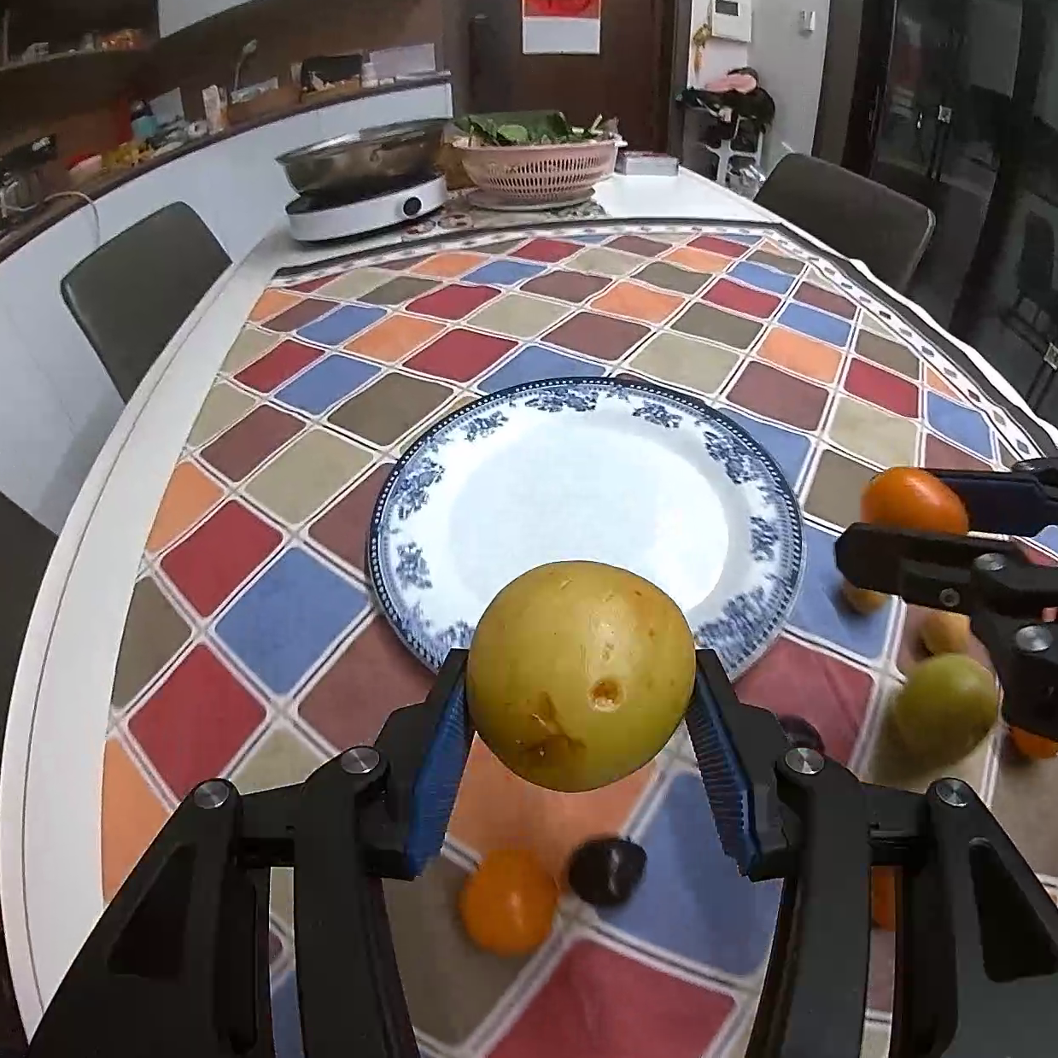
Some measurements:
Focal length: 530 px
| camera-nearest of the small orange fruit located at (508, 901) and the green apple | the small orange fruit |
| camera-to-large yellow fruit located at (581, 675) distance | 8.7 cm |
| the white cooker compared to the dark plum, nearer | the dark plum |
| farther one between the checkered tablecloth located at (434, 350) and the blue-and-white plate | the checkered tablecloth |
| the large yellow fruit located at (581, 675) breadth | 4.3 cm |
